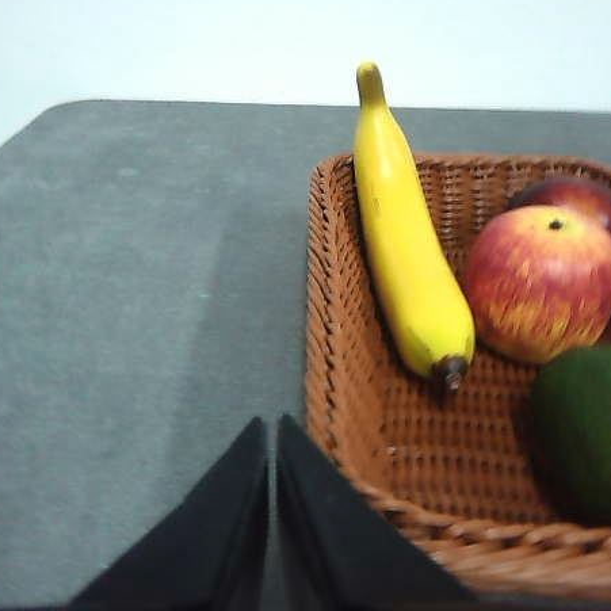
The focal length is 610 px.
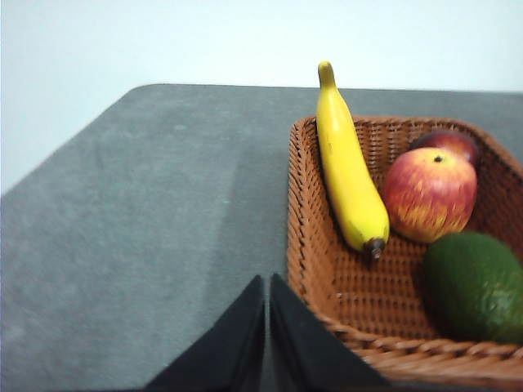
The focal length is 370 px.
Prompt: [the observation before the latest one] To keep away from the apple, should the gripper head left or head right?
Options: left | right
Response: left

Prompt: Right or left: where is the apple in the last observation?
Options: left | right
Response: right

